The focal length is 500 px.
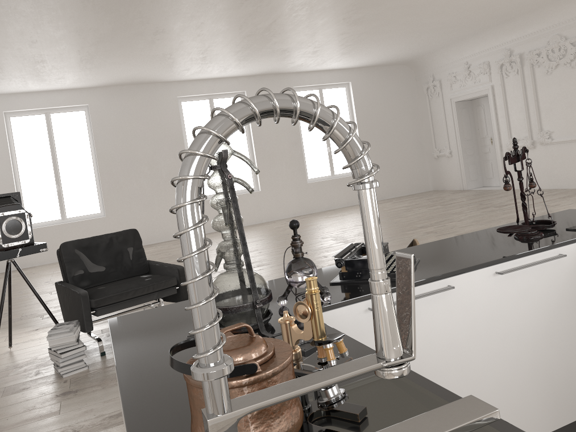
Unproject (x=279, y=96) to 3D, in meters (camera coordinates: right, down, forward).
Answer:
(-0.01, -0.10, 0.40)

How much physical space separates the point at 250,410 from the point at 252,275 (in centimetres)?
122

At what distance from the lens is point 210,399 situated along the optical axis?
39 centimetres

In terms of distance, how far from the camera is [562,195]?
32.7ft

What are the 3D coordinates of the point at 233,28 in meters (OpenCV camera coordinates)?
(-0.91, -3.17, 8.27)

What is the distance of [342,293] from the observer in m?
1.95

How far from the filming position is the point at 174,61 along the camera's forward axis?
393 inches

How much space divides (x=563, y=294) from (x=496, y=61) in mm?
11049

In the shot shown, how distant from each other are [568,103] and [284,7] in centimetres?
664

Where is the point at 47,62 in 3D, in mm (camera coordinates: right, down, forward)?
(-4262, -2720, 8709)

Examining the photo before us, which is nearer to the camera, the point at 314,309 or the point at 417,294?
the point at 314,309

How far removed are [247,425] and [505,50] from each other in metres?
12.6

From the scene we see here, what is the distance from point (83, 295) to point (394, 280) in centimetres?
318

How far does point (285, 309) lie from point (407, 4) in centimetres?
793

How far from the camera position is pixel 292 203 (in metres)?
13.4

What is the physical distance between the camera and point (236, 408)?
0.39 metres

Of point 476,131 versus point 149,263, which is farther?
point 476,131

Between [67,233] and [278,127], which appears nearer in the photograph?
[67,233]

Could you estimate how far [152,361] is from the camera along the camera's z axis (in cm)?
152

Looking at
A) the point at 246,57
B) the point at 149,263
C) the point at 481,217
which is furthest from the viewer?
the point at 246,57

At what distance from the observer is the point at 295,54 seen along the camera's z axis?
11.0 metres

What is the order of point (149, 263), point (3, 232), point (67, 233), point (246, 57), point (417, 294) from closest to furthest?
1. point (417, 294)
2. point (3, 232)
3. point (149, 263)
4. point (246, 57)
5. point (67, 233)

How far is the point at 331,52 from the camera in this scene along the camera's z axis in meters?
11.4
